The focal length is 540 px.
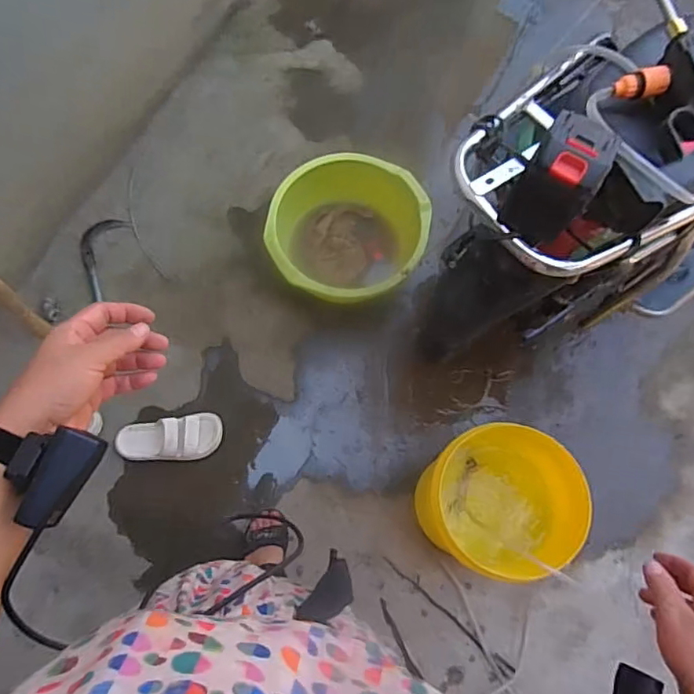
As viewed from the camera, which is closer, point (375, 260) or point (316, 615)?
point (316, 615)

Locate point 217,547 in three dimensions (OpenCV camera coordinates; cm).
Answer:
(-34.8, 53.6, 140.2)

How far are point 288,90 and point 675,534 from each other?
1645 mm

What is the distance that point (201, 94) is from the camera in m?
1.653

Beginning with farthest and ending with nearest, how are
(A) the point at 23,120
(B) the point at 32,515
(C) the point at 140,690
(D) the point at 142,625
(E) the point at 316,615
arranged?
1. (A) the point at 23,120
2. (E) the point at 316,615
3. (B) the point at 32,515
4. (D) the point at 142,625
5. (C) the point at 140,690

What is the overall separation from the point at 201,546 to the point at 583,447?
40.72 inches

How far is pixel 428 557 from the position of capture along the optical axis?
4.381 ft

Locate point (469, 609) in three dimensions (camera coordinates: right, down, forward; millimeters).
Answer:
(290, 633, 1303)

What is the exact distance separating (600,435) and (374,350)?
0.633m

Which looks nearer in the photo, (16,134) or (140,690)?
(140,690)

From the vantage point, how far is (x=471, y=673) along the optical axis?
4.159 feet

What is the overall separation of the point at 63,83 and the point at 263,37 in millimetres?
735

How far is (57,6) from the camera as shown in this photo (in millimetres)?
1135

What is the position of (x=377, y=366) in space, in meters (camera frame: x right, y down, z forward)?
(0.075, 0.054, 1.432)

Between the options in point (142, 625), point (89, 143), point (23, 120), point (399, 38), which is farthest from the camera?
point (399, 38)

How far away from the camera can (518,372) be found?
1456 mm

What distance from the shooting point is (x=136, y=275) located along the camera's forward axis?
1502mm

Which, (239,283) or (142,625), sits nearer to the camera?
(142,625)

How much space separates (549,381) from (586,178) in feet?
3.270

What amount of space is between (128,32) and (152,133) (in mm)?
291

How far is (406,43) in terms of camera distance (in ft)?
5.775

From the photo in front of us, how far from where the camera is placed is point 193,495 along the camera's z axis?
1418 mm

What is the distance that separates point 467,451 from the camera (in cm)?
125.9
